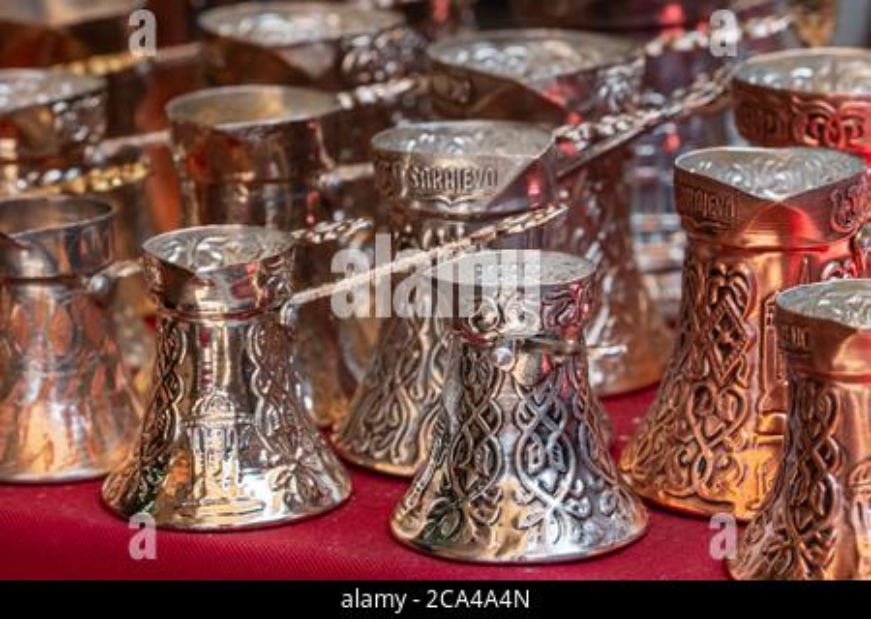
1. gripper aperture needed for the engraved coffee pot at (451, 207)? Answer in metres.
Something like 0.10 metres.
